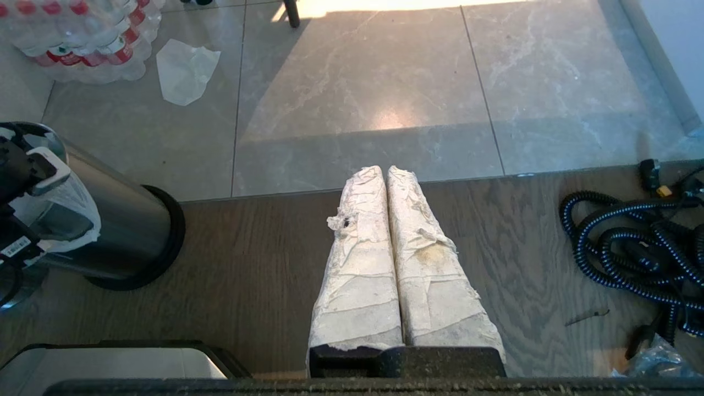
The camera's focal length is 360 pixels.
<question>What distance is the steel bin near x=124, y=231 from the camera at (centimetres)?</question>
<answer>62.0</answer>
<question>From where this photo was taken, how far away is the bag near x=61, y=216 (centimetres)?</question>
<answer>50.0</answer>
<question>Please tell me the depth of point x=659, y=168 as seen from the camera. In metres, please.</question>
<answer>0.768</answer>
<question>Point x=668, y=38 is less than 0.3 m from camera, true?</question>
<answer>no</answer>
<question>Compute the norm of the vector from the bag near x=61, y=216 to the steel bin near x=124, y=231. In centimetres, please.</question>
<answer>12.5</answer>
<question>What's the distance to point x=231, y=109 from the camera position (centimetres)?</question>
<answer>91.0</answer>
